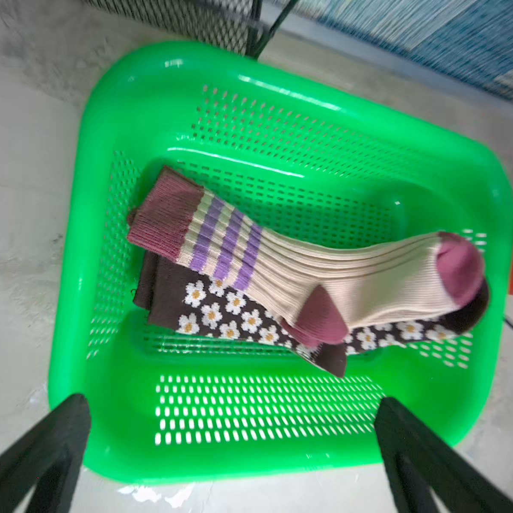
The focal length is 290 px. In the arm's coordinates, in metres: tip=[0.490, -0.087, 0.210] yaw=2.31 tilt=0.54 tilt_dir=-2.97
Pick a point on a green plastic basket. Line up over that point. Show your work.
Green plastic basket: at (344, 173)
Spot straight below the gripper: (186, 313)
Error right in the picture ≈ 0.164 m
Error up in the picture ≈ 0.120 m
Picture right, in the arm's axes = (cos(yaw), sin(yaw)) = (cos(2.31), sin(2.31)) = (-0.674, 0.739)
Picture up, in the arm's axes = (-sin(yaw), cos(yaw)) = (-0.739, -0.674)
Move = error right * picture right + error up * picture up = 0.164 * (-0.674, 0.739) + 0.120 * (-0.739, -0.674) = (-0.199, 0.040) m
Target = tip + move = (0.490, -0.087) + (-0.199, 0.040) = (0.291, -0.047) m
Length of the move = sqrt((-0.199)^2 + 0.040^2) = 0.203 m
Lined up before moving (within 0.02 m)? 0.203 >= 0.02, so no
